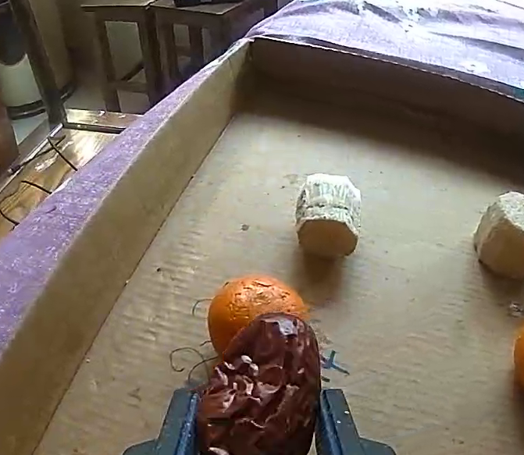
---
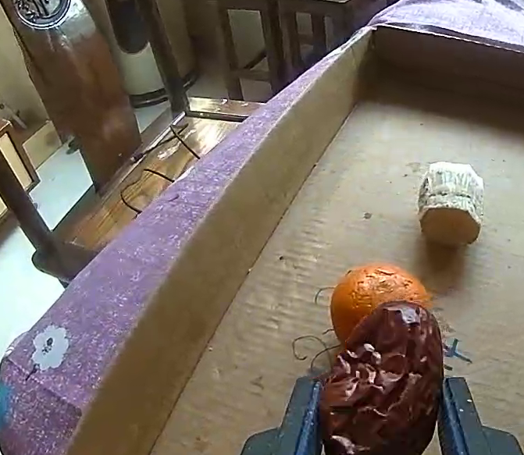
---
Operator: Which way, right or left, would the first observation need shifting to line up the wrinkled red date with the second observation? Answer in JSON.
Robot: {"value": "right"}
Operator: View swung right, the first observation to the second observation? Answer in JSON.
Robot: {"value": "no"}
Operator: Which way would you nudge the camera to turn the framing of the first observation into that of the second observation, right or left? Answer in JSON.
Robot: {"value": "left"}
